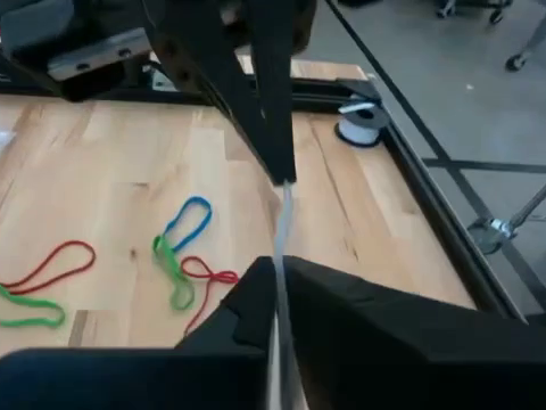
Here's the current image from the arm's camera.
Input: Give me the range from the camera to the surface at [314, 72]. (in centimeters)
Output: 66.7 cm.
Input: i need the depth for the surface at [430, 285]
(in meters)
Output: 0.371 m.
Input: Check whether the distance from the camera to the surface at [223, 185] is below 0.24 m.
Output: Nope.
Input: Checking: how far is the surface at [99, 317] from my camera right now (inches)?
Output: 11.2 in.
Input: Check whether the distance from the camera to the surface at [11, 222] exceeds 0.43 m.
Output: Nope.
